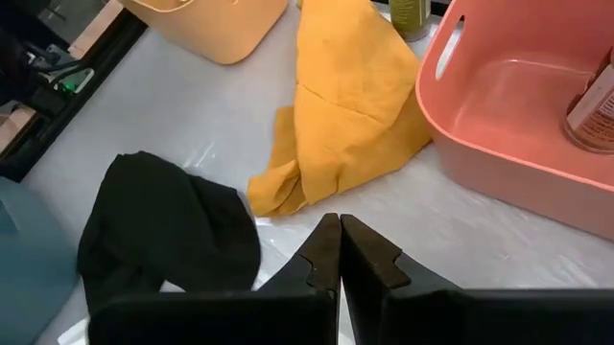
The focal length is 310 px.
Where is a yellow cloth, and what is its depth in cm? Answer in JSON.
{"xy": [350, 132], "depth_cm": 30.0}
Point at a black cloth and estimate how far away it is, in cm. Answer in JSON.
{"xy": [169, 231], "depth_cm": 34.6}
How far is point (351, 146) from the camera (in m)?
0.294
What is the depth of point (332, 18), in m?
0.384
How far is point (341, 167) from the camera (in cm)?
29.5
